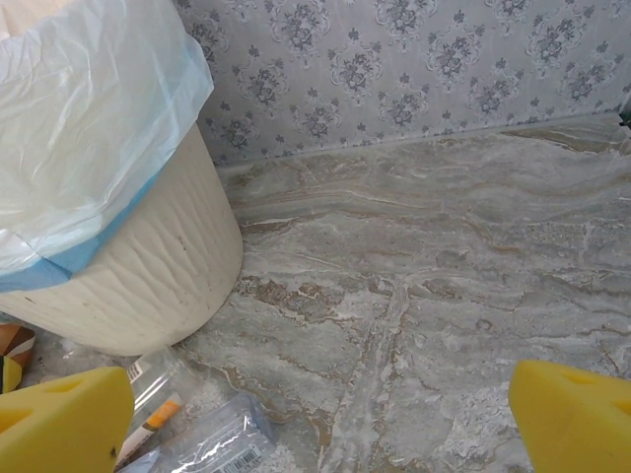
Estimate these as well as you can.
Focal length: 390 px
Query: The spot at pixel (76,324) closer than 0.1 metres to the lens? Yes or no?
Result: No
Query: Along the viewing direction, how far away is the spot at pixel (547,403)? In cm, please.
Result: 8.0 centimetres
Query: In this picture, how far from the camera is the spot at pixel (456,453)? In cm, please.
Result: 30.7 centimetres
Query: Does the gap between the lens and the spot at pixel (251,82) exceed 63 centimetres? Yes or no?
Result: No
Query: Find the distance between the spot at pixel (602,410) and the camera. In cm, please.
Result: 6.6 centimetres
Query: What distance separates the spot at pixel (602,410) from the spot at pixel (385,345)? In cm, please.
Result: 31.0 centimetres
